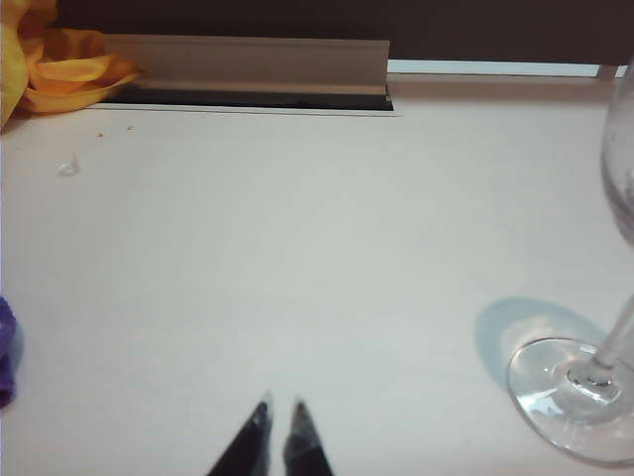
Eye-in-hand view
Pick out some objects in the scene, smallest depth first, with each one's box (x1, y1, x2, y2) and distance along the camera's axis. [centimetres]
1. clear wine glass: [507, 65, 634, 466]; 22.4 cm
2. purple cloth: [0, 297, 17, 408]; 24.3 cm
3. orange cloth: [1, 0, 140, 126]; 49.7 cm

